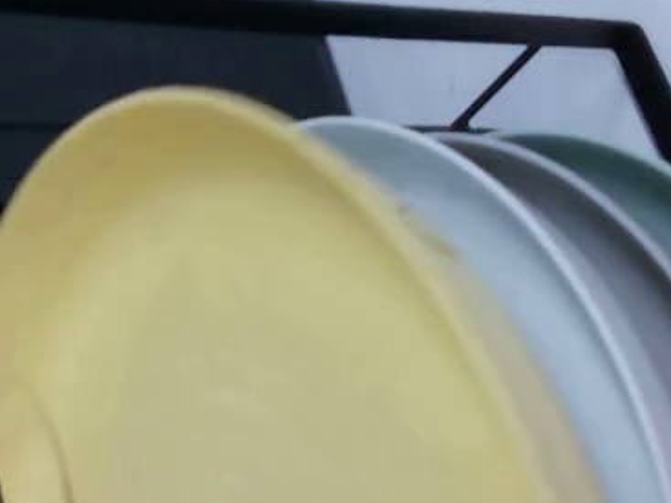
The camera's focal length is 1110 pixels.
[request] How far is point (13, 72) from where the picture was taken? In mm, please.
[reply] It's about 383 mm away.
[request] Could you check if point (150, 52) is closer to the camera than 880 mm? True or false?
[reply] true
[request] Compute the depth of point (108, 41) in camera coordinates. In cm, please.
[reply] Roughly 40.7 cm.
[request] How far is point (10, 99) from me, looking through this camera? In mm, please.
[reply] Roughly 377 mm.
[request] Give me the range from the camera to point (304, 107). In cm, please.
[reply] About 43.6 cm.
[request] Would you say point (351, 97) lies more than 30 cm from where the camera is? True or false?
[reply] true
